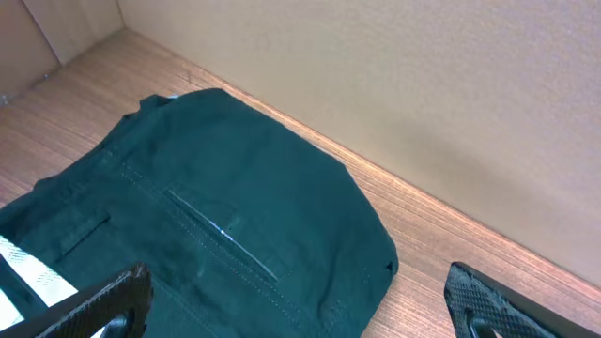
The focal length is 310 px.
**Question:** How far in front of the end effector tip, along its axis, is the garment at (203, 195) in millimeters? Number only.
**Answer:** 169

**Question:** The garment: left or right of the hand?
**Answer:** left

